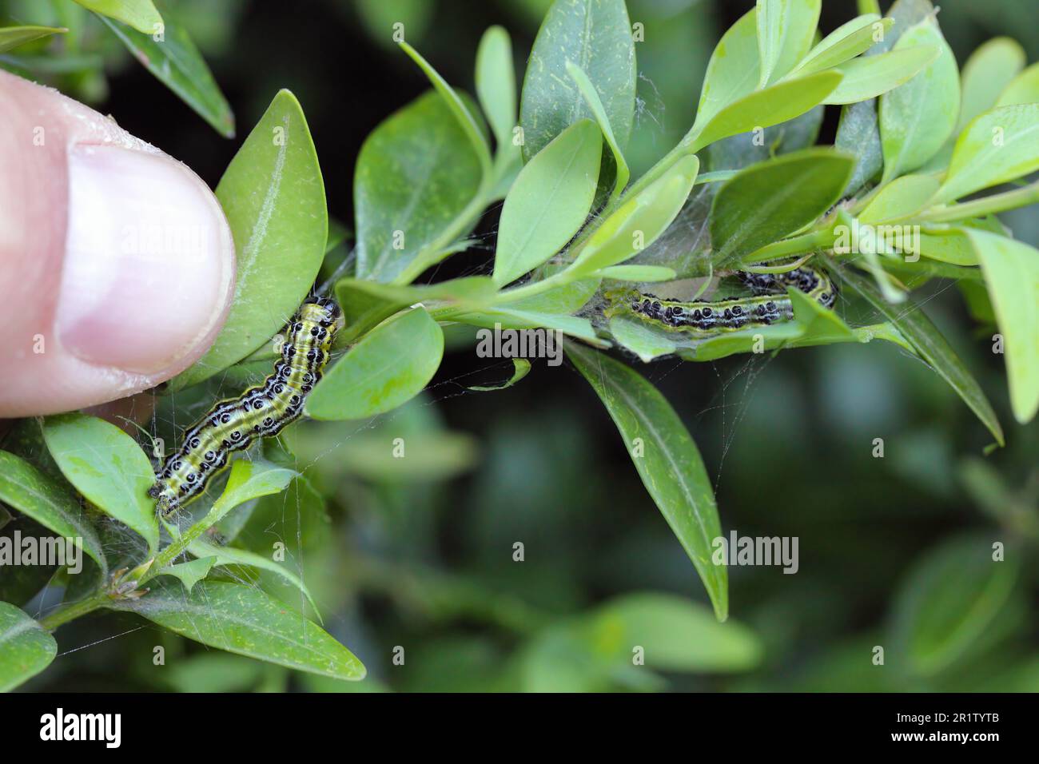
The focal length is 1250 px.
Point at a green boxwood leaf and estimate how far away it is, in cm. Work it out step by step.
Position in the image: (268, 234)
Endpoints: (237, 360), (297, 101)
Size in pixels = √((297 − 237)² + (360 − 101)²) = 266 px
Physical size ≈ 1.8 cm
Depth = focal length × physical size ÷ size in pixels = 1250 × 1.8 ÷ 266 = 8.5 cm
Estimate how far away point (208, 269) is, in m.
0.089
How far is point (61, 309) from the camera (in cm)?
8.9
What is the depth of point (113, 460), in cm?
8.1
